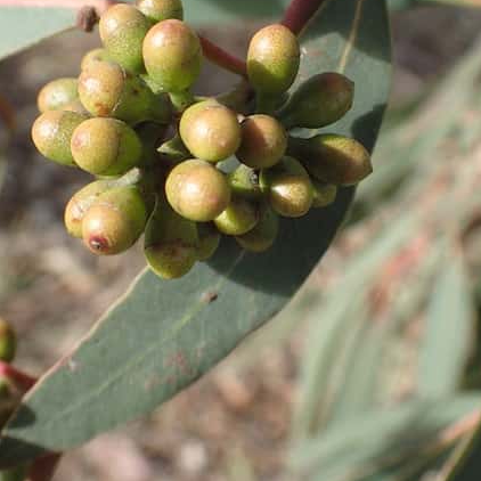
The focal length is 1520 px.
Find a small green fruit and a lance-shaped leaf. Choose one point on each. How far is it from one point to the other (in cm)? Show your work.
Small green fruit: at (120, 95), depth: about 12.7 cm
Lance-shaped leaf: at (233, 276), depth: about 14.9 cm
Offset in the image plane: about 1.9 cm
Depth offset = 14.9 - 12.7 = 2.2 cm
Distance = sqrt(offset in the image plane^2 + depth offset^2) = sqrt(1.9^2 + 2.2^2) = 2.9 cm
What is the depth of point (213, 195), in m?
0.121
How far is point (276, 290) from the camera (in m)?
0.148
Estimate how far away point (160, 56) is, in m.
0.125
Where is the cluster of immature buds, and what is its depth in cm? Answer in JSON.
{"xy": [192, 140], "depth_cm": 12.5}
